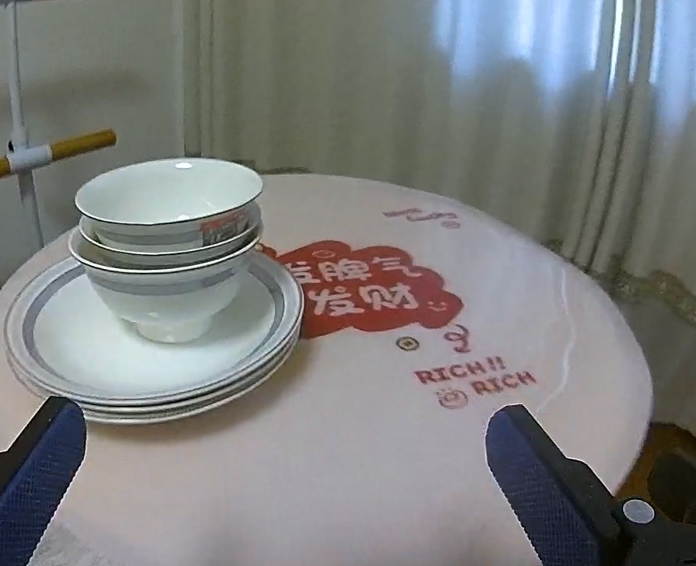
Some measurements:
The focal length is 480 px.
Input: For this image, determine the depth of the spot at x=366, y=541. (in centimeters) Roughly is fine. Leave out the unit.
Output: 20
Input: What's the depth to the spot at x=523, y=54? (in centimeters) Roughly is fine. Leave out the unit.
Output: 108
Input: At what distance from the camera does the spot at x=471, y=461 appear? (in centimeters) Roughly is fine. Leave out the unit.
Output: 24
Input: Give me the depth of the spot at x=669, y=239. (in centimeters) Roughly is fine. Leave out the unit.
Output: 100
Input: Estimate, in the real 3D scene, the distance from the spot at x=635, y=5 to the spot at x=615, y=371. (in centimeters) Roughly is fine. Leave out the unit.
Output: 99
